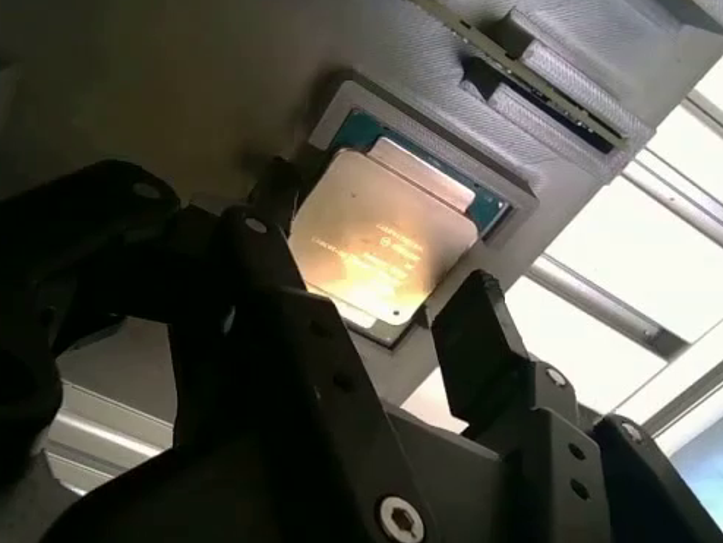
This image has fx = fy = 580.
Input: What depth would a depth sensor at the camera report for the spot at [343, 381], in centimetres?
Output: 8.0 centimeters
Input: Please tell me the depth of the spot at [637, 192] as seen from the camera. Use centimetres.
Output: 16.5 centimeters
Input: If I'm looking through this camera, how far away is the spot at [441, 332], in centimetres?
Output: 14.8 centimeters
Input: how far away is the spot at [455, 154] from the camera in this shot
Use centimetres.
Output: 13.8 centimeters
Input: Which one's further back, the spot at [568, 189] or the spot at [429, 404]?
Output: the spot at [429, 404]
Input: Please tell me the depth of the spot at [615, 371] as seen from the camera. Use centimetres.
Output: 20.1 centimeters
Input: If you stretched a string from the spot at [455, 154] straight to the spot at [568, 189], how long would it be, in centimetres?
Output: 3.7 centimeters
